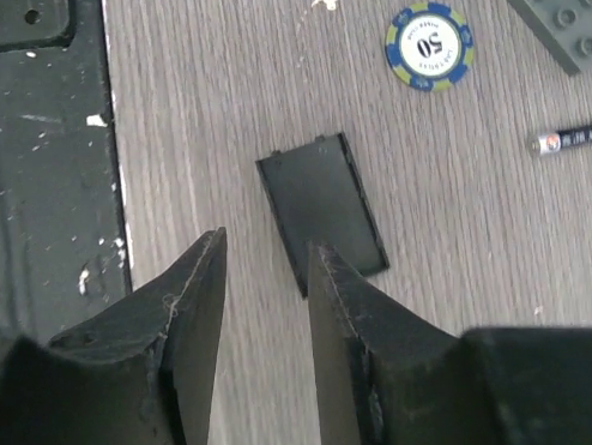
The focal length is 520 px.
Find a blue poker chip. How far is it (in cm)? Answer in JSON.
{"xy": [429, 36], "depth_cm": 22.7}
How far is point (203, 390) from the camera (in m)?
0.11
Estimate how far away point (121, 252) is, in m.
0.22
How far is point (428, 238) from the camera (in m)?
0.23
